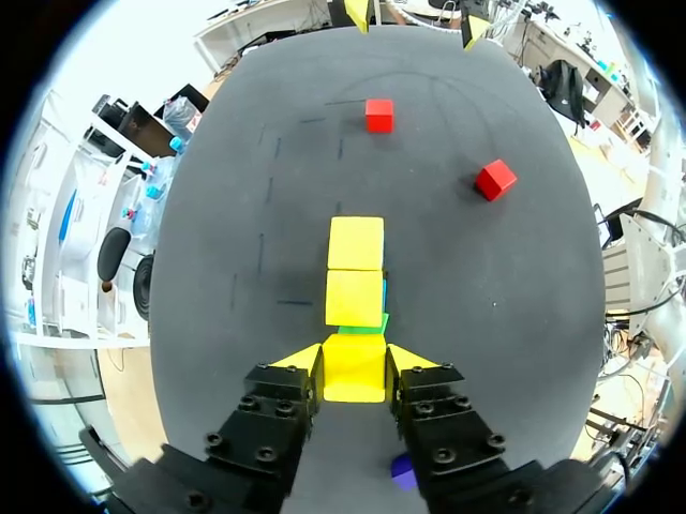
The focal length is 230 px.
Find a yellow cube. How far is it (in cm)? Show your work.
Pixel: (356, 241)
Endpoints: (330, 242), (383, 244)
Size in the image = sqrt((383 - 330)^2 + (244 - 242)^2) = 53 px
Actual size ≈ 3.0 cm
Depth = focal length * actual size / size in the image = 230 * 3.0 / 53 = 13.0 cm
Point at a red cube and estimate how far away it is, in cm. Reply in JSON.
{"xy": [379, 107], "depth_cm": 21.4}
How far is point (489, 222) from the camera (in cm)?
20.6
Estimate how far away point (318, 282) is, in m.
0.22
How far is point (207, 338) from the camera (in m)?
0.22
